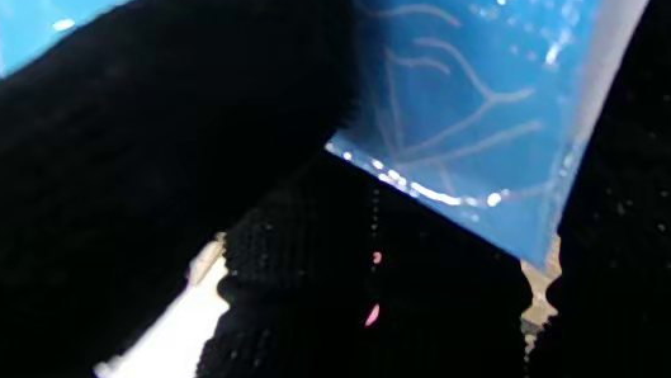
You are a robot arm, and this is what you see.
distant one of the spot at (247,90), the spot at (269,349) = spot at (269,349)
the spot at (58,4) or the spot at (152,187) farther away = spot at (58,4)
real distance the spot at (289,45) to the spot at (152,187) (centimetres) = 2.1
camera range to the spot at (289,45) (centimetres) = 7.4
